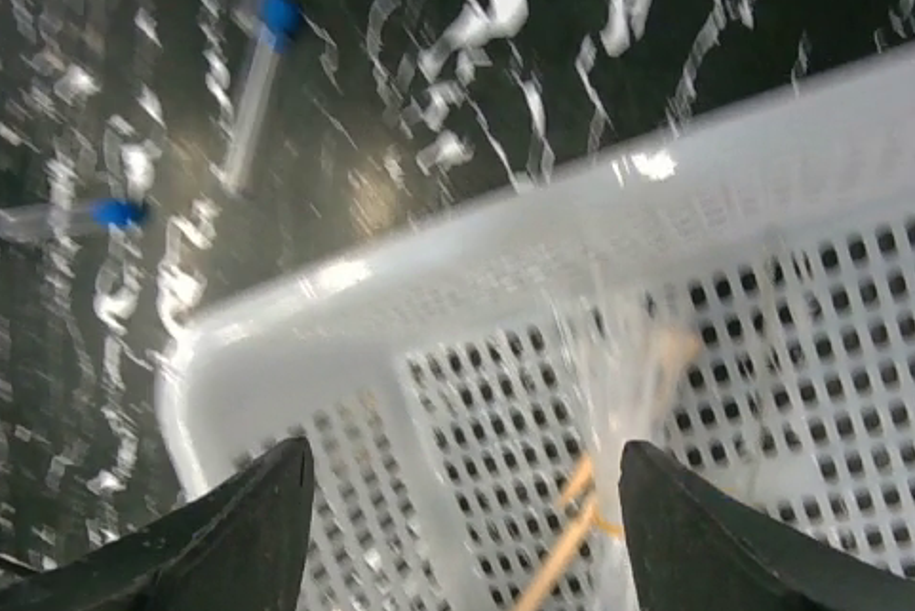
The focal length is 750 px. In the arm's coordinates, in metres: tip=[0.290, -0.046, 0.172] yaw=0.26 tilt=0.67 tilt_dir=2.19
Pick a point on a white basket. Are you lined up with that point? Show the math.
White basket: pixel (908, 189)
Going straight down, the gripper lands at: (578, 311)
Error right in the picture ≈ 0.112 m
Error up in the picture ≈ 0.049 m
Picture right, in the arm's axes = (cos(yaw), sin(yaw)) = (cos(0.26), sin(0.26)) = (0.966, 0.257)
Picture up, in the arm's axes = (-sin(yaw), cos(yaw)) = (-0.257, 0.966)
Move = error right × picture right + error up × picture up = 0.112 × (0.966, 0.257) + 0.049 × (-0.257, 0.966) = (0.096, 0.076) m
Target = tip + move = (0.290, -0.046) + (0.096, 0.076) = (0.386, 0.030) m
Length of the move = √(0.096² + 0.076²) = 0.122 m
Lined up (within 0.02 m)? 0.122 ≥ 0.02, so no
